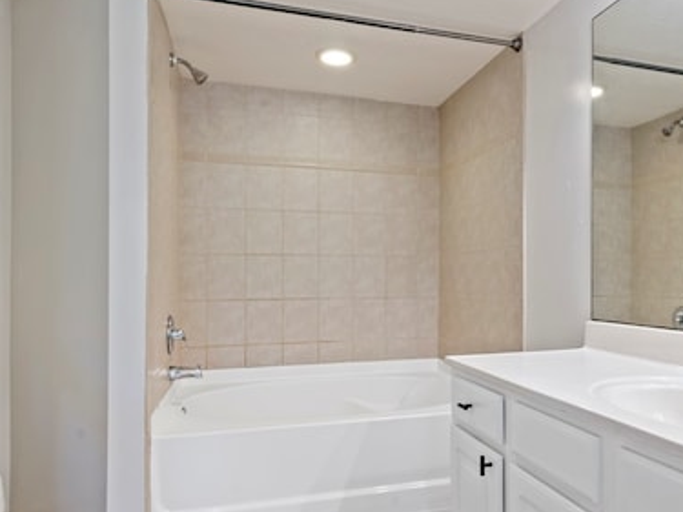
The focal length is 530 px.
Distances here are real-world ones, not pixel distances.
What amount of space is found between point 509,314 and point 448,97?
148 centimetres

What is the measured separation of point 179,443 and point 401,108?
2.34m

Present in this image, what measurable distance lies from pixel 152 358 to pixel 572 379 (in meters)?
1.56

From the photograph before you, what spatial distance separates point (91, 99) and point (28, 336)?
0.92m

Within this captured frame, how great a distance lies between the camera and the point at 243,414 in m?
2.86

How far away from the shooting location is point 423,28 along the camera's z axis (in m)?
2.37

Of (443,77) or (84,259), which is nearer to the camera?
(84,259)

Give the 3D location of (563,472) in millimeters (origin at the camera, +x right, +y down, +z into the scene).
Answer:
(471, 459, 1042)

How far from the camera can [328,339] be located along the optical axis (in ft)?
10.7

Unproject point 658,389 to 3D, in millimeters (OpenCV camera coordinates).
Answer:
(805, 337, 1229)

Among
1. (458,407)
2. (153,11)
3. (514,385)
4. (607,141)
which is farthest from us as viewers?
(153,11)

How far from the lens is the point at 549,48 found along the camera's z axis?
2.16m

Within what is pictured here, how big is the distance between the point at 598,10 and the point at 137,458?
2.31 m

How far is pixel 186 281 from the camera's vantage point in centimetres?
309

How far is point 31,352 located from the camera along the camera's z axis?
2189 millimetres

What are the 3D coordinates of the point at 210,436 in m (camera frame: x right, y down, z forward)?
(-0.49, 0.69, 2.08)

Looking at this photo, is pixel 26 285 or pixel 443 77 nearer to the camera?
pixel 26 285

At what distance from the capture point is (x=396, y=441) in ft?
7.26

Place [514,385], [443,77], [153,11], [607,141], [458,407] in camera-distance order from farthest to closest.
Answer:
[443,77] → [153,11] → [607,141] → [458,407] → [514,385]

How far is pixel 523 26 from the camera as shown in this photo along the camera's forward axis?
230 centimetres

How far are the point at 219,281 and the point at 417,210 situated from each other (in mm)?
1281

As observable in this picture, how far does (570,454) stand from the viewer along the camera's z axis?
1019mm
